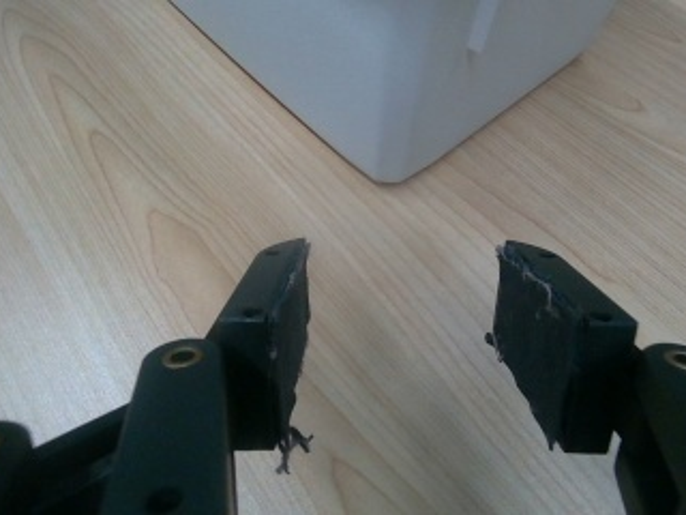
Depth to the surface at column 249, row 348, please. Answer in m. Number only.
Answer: 0.075
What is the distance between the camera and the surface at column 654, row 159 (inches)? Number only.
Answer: 8.5
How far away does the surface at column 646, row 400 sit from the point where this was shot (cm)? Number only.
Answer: 6.3
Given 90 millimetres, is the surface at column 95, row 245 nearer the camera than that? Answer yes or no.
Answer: No
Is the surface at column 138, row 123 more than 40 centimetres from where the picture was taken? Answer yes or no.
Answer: No
